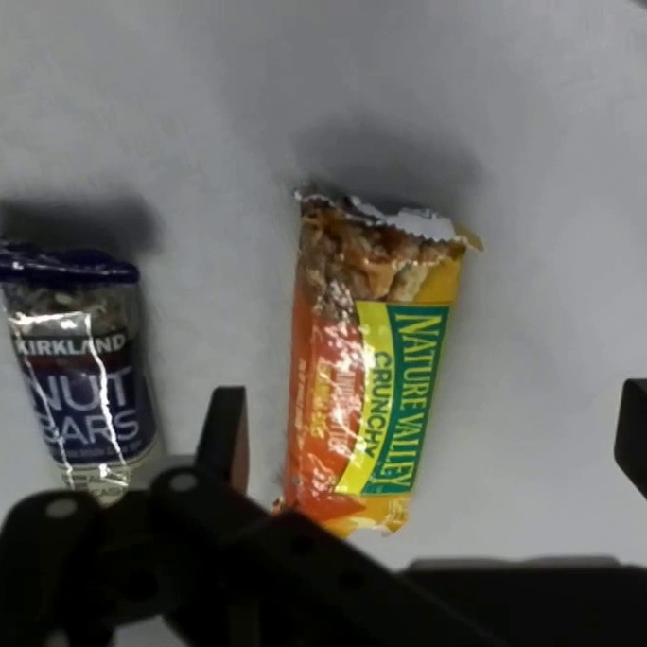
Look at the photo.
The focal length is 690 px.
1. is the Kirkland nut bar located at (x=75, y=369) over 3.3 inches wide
No.
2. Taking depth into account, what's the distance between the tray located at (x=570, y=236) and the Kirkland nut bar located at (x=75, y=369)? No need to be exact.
About 6 inches.
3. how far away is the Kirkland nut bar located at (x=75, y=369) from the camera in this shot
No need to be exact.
About 8 inches.
